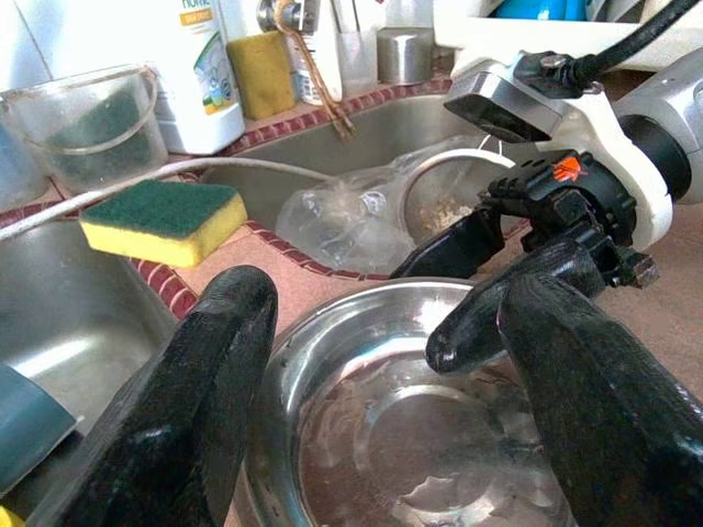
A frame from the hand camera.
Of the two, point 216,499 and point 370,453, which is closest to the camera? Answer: Point 216,499.
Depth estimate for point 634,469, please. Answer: Around 0.060 m.
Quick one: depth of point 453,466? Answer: Around 0.166 m.
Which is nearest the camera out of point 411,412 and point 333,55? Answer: Point 411,412.
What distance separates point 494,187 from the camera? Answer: Around 0.207 m.
